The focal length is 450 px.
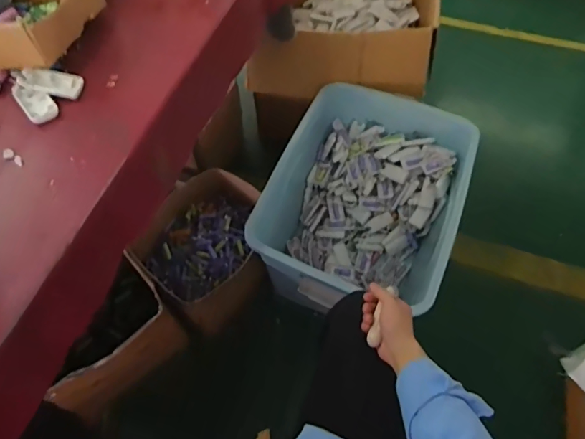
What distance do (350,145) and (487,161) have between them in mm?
923

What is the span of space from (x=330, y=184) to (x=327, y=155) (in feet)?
0.293

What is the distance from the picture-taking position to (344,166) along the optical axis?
53.18 inches

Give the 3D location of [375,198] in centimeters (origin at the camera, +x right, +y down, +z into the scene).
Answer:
(24.4, -6.2, 133.6)

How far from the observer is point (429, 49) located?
127.2cm

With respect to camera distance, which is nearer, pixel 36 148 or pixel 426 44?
pixel 36 148

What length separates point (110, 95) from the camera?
74.7 centimetres

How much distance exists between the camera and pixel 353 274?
1323mm

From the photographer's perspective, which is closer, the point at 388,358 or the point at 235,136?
the point at 388,358

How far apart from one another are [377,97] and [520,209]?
0.828 metres

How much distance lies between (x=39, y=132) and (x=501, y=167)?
1795 millimetres

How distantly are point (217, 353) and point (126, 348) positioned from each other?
0.356m

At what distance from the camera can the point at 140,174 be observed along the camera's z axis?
70.8 centimetres

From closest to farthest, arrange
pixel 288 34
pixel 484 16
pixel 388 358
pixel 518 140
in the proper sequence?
pixel 388 358 < pixel 288 34 < pixel 518 140 < pixel 484 16

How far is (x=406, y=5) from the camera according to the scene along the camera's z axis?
1512 mm

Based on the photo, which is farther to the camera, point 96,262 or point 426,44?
point 426,44

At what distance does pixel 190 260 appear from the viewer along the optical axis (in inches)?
47.71

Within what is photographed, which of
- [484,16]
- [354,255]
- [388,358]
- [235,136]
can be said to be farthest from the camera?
[484,16]

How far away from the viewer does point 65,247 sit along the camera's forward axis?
605 mm

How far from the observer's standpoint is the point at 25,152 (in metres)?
0.685

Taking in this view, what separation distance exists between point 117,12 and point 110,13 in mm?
14

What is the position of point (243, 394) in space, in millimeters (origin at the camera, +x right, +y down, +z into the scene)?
(-149, 528, 1372)

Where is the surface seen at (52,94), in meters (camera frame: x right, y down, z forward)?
(-0.388, -0.202, 0.733)
